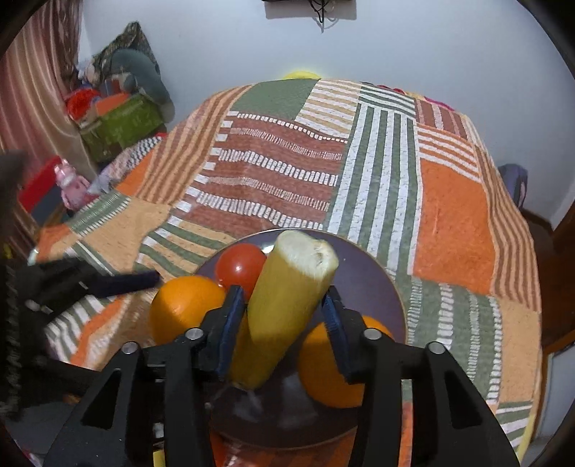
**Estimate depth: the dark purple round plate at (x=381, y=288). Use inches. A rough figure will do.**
About 7 in.

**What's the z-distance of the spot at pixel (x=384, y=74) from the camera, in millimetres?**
It's about 767 mm away.

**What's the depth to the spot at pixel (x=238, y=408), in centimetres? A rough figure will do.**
12 cm, roughly.

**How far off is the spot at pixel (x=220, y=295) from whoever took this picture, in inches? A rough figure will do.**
I'd say 6 in.

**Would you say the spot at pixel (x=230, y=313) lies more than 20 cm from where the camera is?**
No.

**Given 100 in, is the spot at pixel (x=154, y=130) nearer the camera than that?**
Yes.

